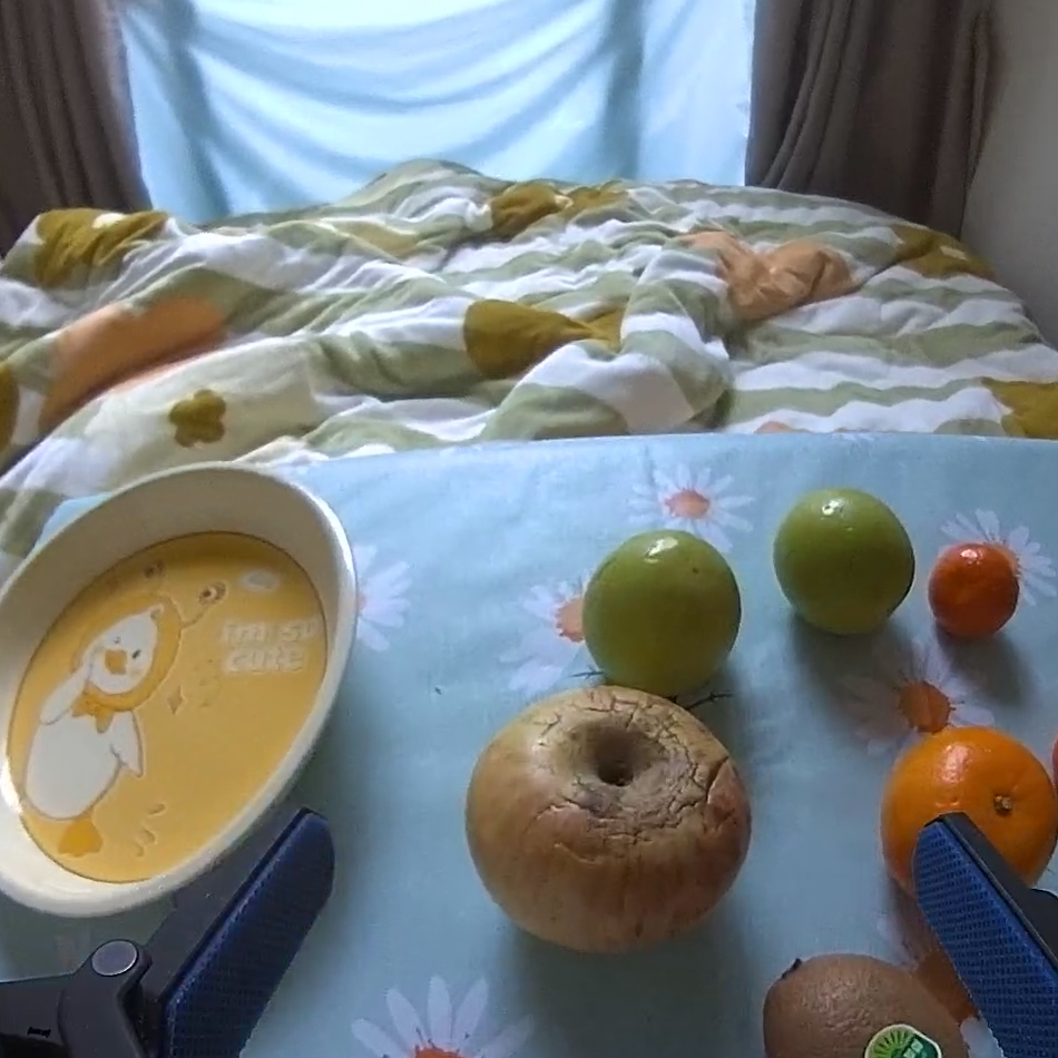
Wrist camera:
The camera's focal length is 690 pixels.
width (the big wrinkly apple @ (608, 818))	6.8 centimetres.
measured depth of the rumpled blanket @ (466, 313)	65.1 centimetres.
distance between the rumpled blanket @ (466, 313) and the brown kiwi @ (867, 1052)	70.3 centimetres.
